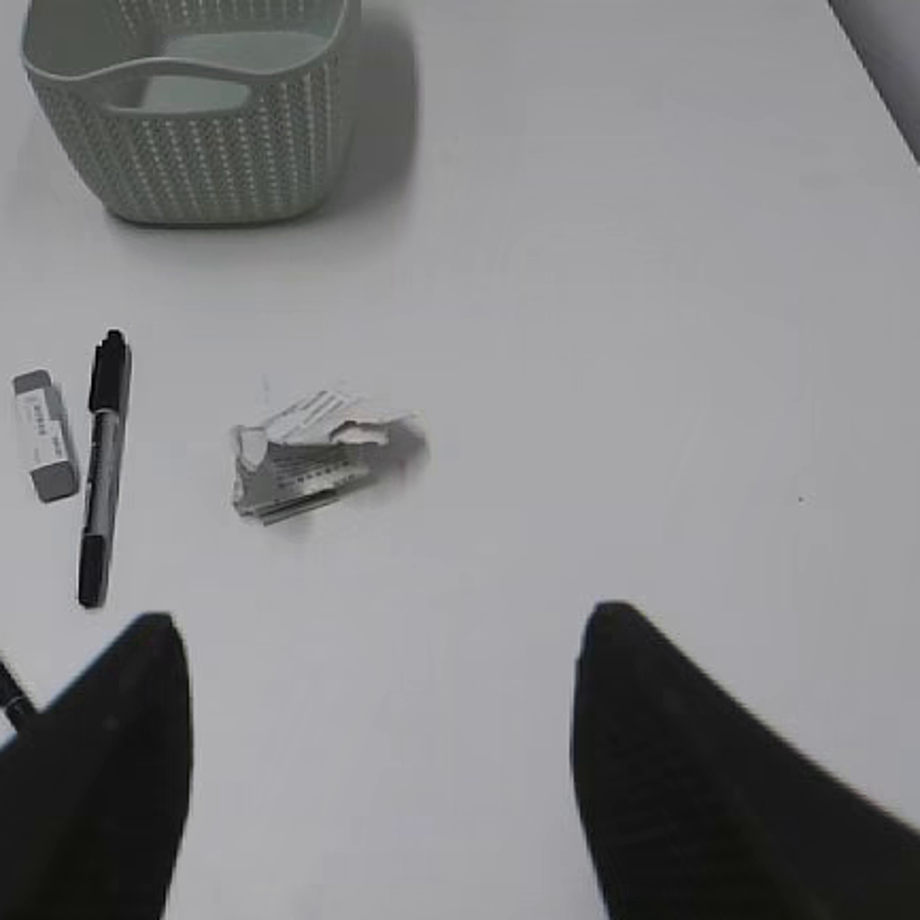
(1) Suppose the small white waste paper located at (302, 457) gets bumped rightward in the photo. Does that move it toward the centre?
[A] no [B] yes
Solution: B
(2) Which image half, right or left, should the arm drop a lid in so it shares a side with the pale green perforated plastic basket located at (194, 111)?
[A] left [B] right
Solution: A
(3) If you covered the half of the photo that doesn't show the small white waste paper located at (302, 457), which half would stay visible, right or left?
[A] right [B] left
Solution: B
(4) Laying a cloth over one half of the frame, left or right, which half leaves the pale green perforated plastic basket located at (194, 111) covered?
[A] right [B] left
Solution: B
